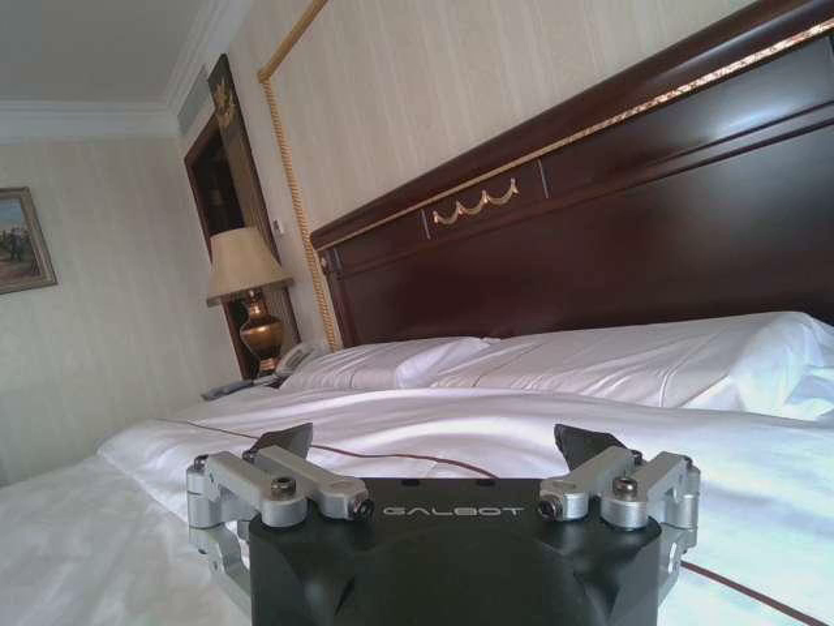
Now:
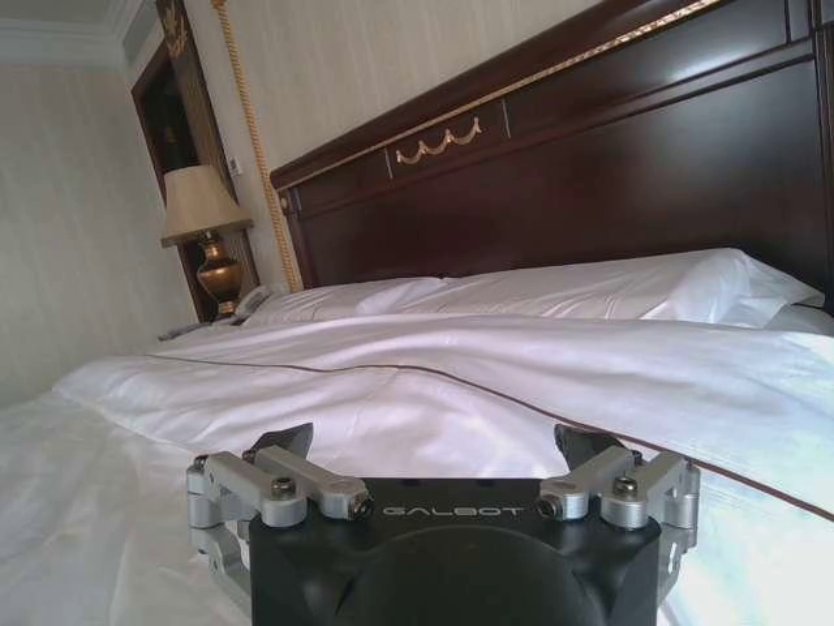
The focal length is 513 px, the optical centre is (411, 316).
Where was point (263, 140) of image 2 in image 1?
[304, 202]
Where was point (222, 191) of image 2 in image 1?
[265, 251]
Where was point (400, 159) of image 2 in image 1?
[437, 220]
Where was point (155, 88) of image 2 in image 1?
[206, 155]
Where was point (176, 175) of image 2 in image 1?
[222, 237]
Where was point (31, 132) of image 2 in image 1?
[93, 201]
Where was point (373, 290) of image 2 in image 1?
[412, 351]
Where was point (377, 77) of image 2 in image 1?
[413, 141]
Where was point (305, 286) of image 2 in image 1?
[345, 344]
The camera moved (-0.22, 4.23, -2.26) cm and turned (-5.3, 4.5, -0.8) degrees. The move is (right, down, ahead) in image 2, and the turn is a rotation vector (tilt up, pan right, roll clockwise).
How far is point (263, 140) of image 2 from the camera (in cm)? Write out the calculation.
Match in image 1: (304, 202)
Lens distortion: small
With the camera's turn undone = (304, 202) rotated by (5.3, -4.5, 0.8) degrees = (260, 146)
Disparity in y = 146 − 140 = 6 px, too small to triangulate
Depth by eye ≈ 226.5 cm
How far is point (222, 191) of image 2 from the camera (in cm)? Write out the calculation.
Match in image 1: (265, 251)
Lens distortion: small
With the camera's turn undone = (265, 251) rotated by (5.3, -4.5, 0.8) degrees = (219, 197)
Disparity in y = 197 − 191 = 6 px, too small to triangulate
Depth by eye ≈ 240.9 cm
